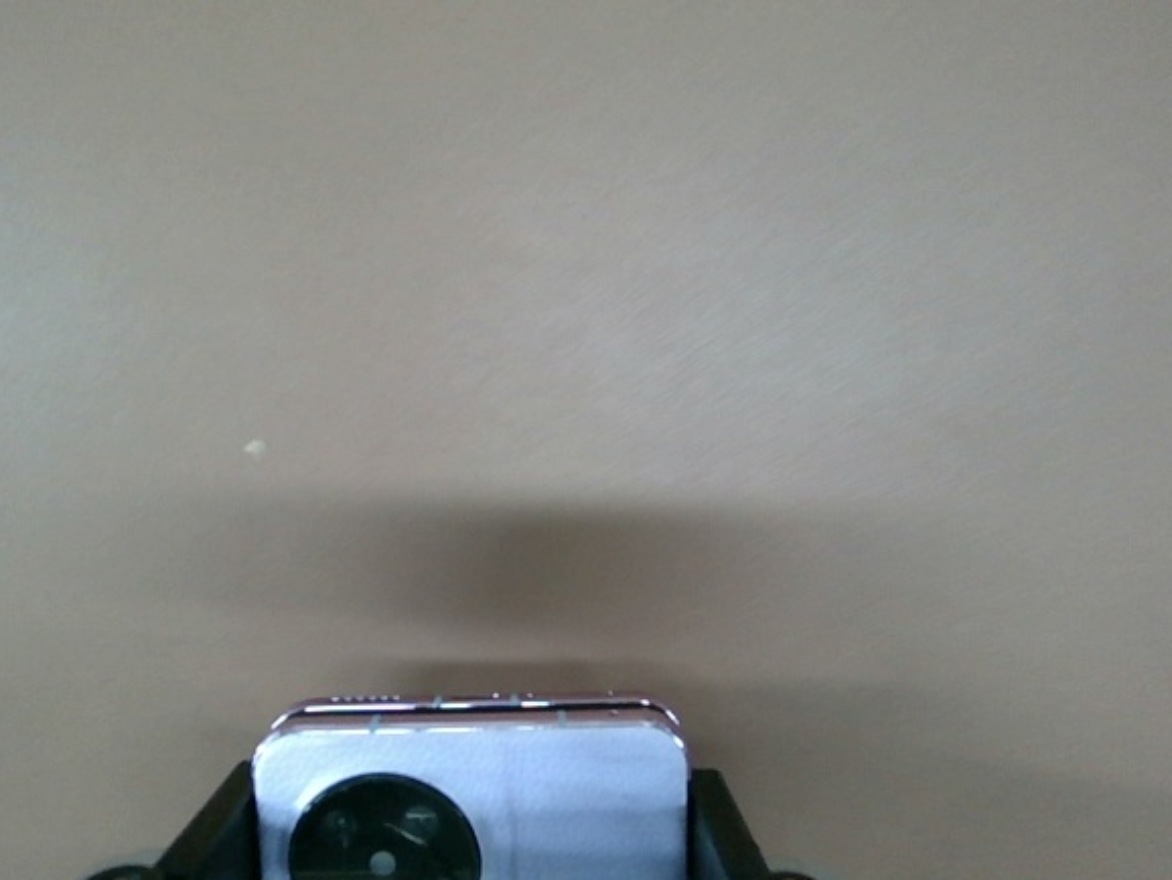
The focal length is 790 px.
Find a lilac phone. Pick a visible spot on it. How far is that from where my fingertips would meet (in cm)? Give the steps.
Where the fingertips would meet: pixel (480, 792), depth ≈ 16.4 cm
Lilac phone: pixel (477, 852), depth ≈ 13.5 cm
Ahead = object depth − fingertip depth = 13.5 − 16.4 = -2.9 cm
Right of the fingertips ≈ 0.1 cm
Down from the fingertips ≈ -0.1 cm
Distance = √(ahead² + right² + down²) = √((-2.9)² + 0.1² + (-0.1)²) = 2.9 cm
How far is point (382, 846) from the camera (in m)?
0.135
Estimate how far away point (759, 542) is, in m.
0.192
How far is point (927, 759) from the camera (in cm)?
19.1
